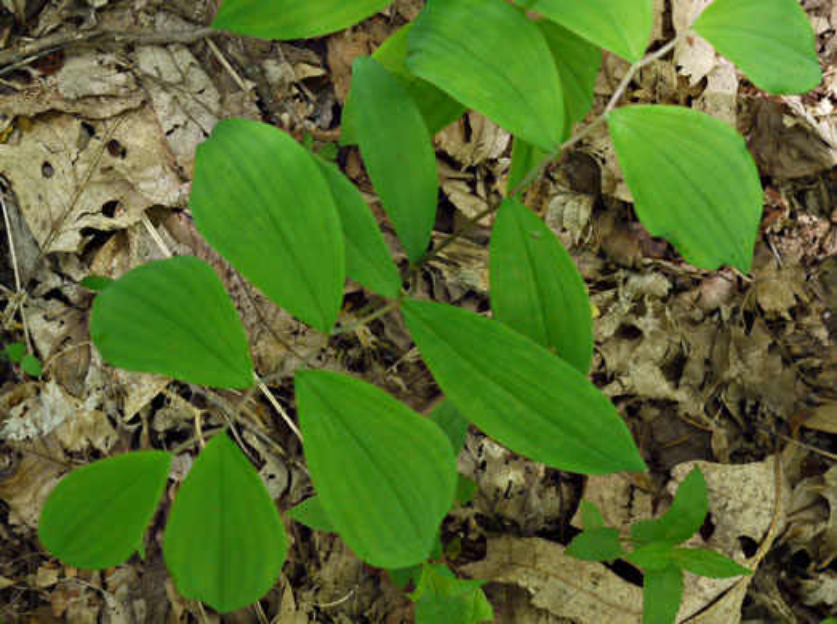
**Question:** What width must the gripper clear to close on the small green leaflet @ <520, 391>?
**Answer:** 3.4 cm

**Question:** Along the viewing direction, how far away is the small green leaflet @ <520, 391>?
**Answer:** 34.2 cm

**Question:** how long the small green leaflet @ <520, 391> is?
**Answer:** 10.0 cm

